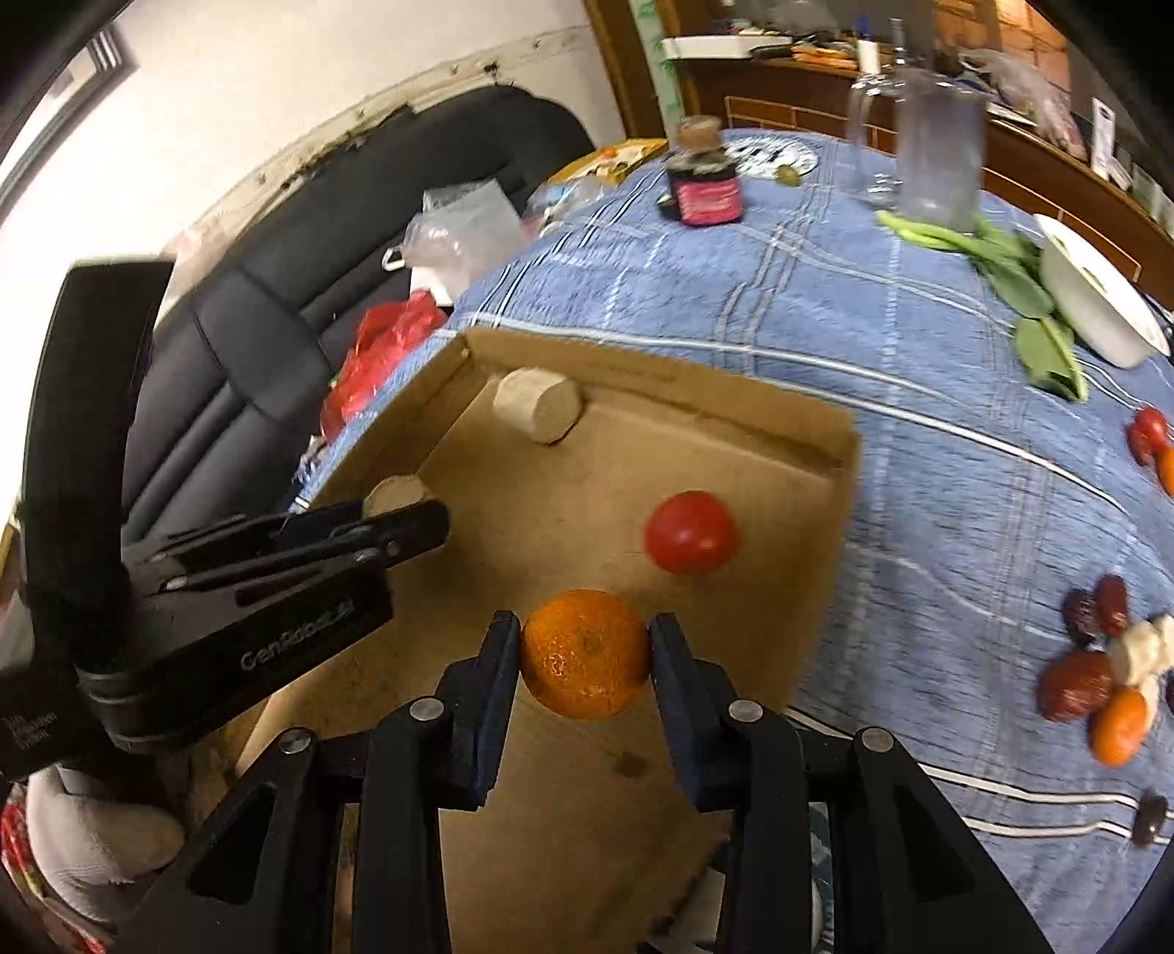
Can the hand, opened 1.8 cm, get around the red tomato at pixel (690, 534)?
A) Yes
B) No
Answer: B) No
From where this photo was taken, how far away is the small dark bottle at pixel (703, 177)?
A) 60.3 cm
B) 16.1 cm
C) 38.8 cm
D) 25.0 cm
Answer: D) 25.0 cm
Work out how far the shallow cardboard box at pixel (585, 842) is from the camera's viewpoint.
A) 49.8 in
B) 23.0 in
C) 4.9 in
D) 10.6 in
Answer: C) 4.9 in
